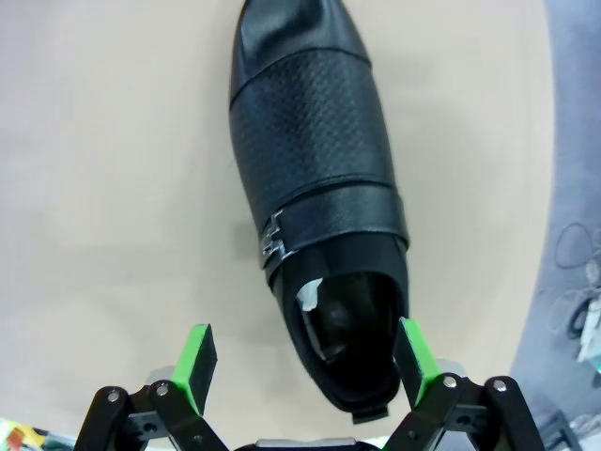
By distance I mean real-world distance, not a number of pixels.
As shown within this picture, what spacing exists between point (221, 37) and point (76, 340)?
291 millimetres

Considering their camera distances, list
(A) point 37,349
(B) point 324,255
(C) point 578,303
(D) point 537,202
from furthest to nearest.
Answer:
(C) point 578,303 > (A) point 37,349 > (D) point 537,202 > (B) point 324,255

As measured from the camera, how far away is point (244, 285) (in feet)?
0.83

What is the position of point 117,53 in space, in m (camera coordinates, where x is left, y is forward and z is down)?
(0.126, 0.188, -0.124)

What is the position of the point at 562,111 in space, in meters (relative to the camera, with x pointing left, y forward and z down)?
(-1.118, 1.078, -0.520)

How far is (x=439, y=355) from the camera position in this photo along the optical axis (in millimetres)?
290

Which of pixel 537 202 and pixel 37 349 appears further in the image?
pixel 37 349

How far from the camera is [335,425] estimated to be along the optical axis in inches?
12.40

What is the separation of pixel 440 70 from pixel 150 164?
0.697ft

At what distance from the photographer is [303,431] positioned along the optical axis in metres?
0.32

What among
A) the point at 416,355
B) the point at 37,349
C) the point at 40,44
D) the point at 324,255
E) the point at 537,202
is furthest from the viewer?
the point at 37,349

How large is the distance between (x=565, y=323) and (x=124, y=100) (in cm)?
213.4

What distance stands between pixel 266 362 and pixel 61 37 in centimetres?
31.5

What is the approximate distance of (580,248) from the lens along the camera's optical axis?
1.30 m

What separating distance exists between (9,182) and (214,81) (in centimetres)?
20.0

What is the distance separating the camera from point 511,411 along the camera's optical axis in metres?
0.07

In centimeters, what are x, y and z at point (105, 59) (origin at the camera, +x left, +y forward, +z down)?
(13.7, 18.9, -12.2)

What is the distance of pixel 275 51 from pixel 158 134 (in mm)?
99

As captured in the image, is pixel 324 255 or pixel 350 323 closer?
pixel 324 255

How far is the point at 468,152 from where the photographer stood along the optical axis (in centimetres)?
22.6

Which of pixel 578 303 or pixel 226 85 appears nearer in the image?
pixel 226 85

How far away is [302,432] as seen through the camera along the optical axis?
0.32 meters

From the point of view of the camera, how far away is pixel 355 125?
159 mm
